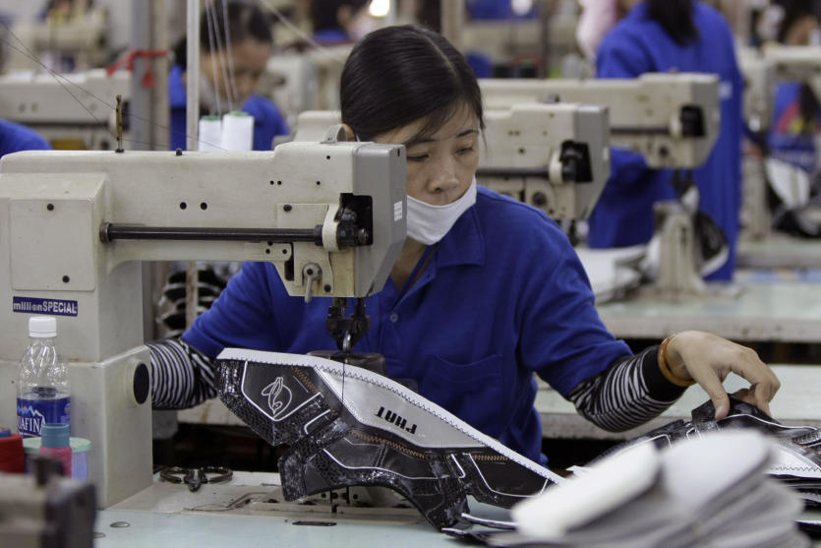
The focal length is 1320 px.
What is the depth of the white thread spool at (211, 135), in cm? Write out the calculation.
Endpoints: (210, 115), (209, 151)
Actual size ≈ 6.5 cm
Size in pixels = √((210 - 209)² + (151 - 115)²) = 36 px
Depth = focal length · actual size / size in pixels = 1320 · 6.5 / 36 = 238.3 cm
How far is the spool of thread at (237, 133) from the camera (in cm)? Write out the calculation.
Endpoints: (237, 111), (237, 151)
Actual size ≈ 7.0 cm
Size in pixels = 151 - 111 = 40 px
Depth = focal length · actual size / size in pixels = 1320 · 7.0 / 40 = 231.0 cm
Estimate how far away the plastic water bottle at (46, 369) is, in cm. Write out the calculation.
Endpoints: (37, 315), (39, 436)
Actual size ≈ 15.9 cm
Size in pixels = √((39 - 37)² + (436 - 315)²) = 121 px
Depth = focal length · actual size / size in pixels = 1320 · 15.9 / 121 = 173.5 cm
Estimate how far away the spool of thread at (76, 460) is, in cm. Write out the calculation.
Endpoints: (23, 446), (90, 450)
Actual size ≈ 8.7 cm
Size in pixels = √((90 - 23)² + (450 - 446)²) = 67 px
Depth = focal length · actual size / size in pixels = 1320 · 8.7 / 67 = 171.4 cm
